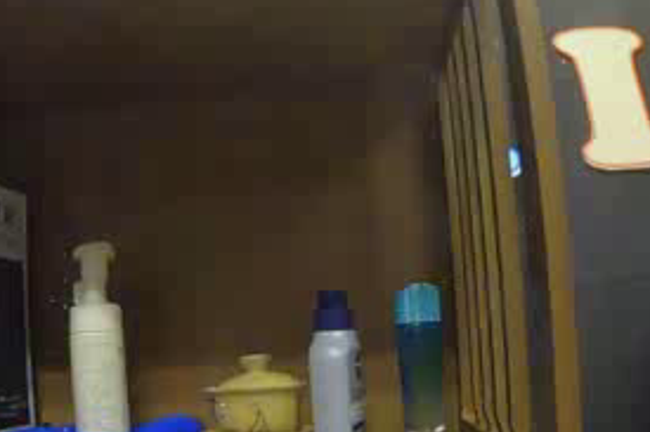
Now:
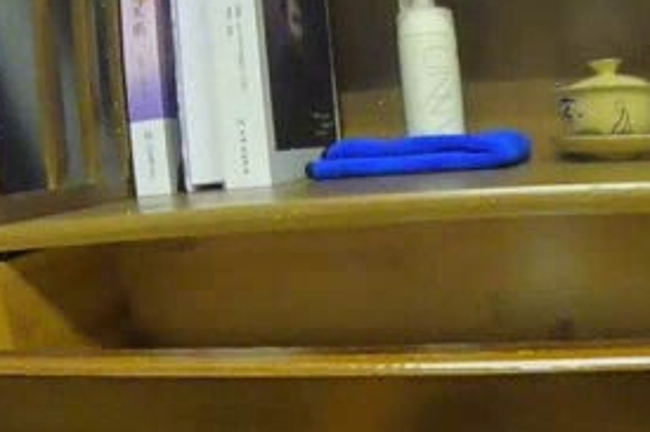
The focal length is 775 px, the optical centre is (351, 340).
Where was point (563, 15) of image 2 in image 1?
[252, 287]
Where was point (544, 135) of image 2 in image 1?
[207, 424]
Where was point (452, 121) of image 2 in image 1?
[113, 414]
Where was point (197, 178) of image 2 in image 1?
out of view
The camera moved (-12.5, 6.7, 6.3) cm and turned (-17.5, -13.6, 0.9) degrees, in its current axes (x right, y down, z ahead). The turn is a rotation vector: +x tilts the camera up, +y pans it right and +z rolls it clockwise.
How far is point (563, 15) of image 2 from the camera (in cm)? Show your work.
Match in image 1: (252, 287)
Lens distortion: too large to triangulate
Depth ≈ 59.5 cm
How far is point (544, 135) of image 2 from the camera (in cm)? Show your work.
Match in image 1: (207, 424)
Lens distortion: too large to triangulate
Depth ≈ 63.3 cm
